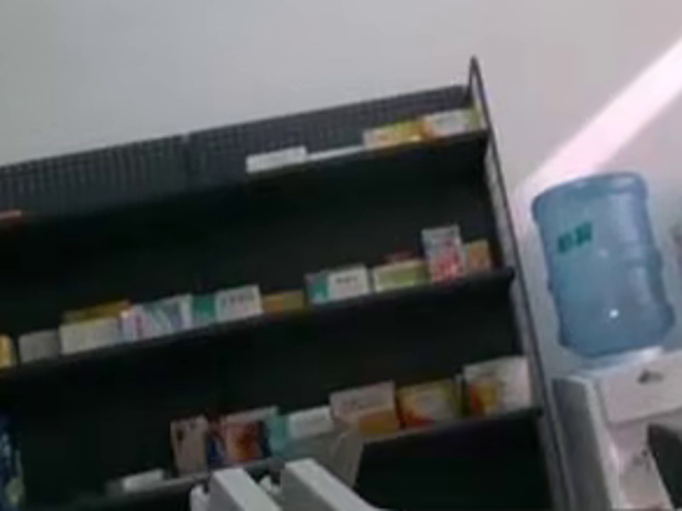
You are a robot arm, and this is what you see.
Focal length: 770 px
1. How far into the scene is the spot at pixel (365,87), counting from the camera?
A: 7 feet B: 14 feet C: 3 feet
A
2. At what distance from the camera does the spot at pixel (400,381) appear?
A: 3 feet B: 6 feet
B
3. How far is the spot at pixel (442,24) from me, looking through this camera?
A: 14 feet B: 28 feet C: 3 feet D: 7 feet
D
